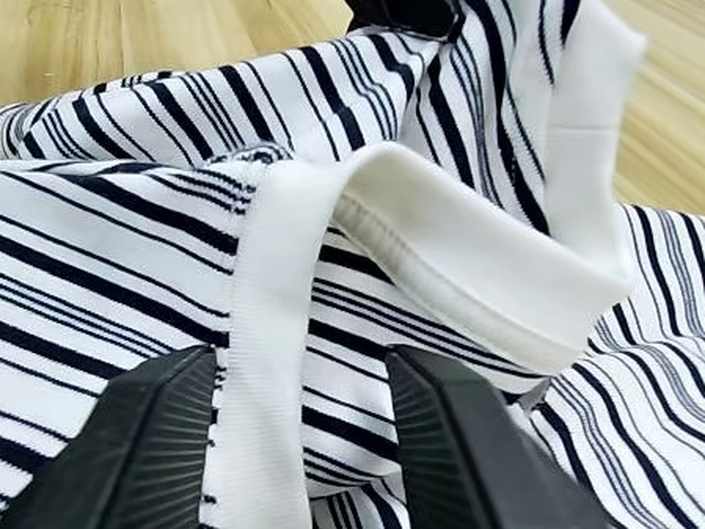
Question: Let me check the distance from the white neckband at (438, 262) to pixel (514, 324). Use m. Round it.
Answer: 0.02 m

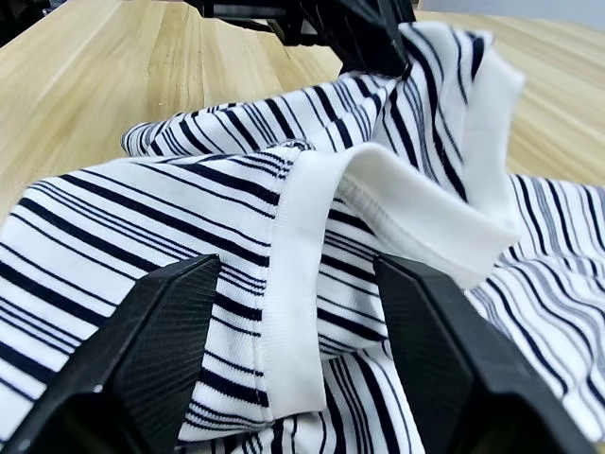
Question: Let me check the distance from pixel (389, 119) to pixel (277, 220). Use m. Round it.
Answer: 0.06 m

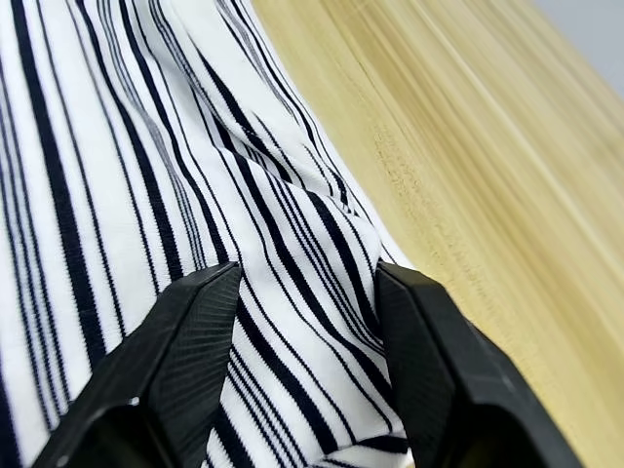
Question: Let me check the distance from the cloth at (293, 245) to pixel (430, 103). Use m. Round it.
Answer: 0.17 m

